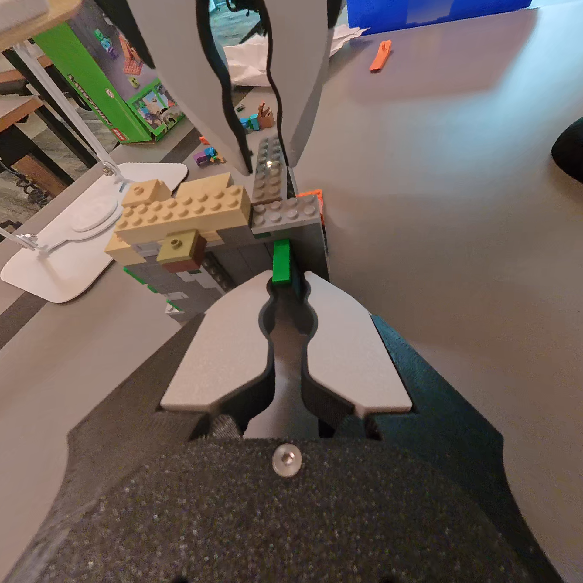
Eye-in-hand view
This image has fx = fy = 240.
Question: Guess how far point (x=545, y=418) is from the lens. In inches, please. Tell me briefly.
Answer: Somewhere near 4.7 in.

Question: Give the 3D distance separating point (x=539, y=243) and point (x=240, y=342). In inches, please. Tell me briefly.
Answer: I'd say 8.3 in.

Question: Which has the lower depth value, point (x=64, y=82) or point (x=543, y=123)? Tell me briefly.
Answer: Point (x=543, y=123), I think.

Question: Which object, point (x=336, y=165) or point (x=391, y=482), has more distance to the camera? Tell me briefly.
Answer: I'd go with point (x=336, y=165).

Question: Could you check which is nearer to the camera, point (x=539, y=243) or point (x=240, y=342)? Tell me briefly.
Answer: Point (x=240, y=342), by the look of it.

